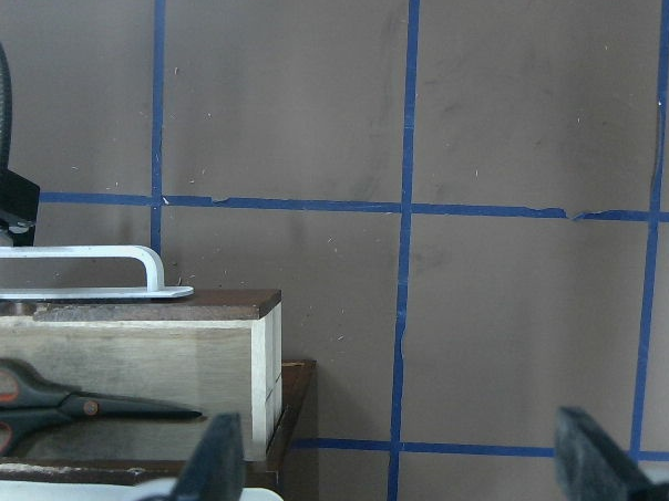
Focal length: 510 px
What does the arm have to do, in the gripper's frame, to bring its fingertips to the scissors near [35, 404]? Left: 22.7 centimetres, down: 7.2 centimetres and forward: 17.2 centimetres.
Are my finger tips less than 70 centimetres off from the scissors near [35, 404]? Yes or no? Yes.
